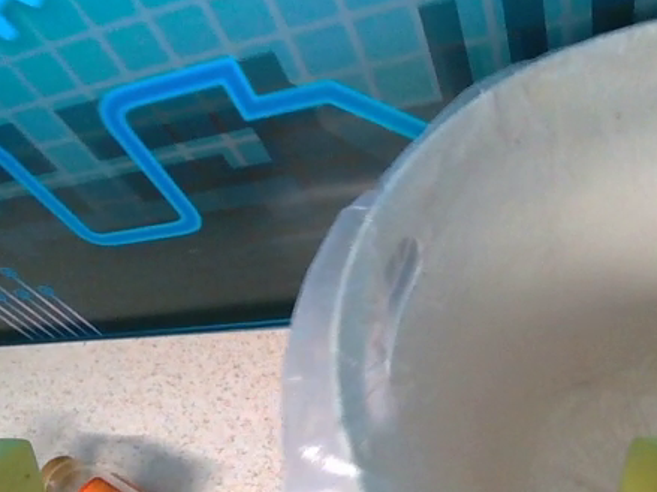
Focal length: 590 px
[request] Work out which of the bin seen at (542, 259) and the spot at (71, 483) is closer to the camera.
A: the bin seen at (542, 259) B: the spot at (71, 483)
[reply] A
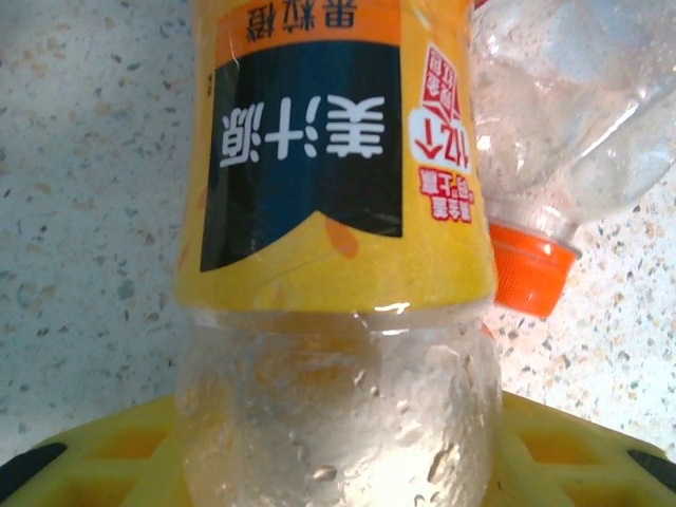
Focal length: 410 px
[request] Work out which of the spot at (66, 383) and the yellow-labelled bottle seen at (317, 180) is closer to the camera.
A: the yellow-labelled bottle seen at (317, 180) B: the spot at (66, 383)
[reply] A
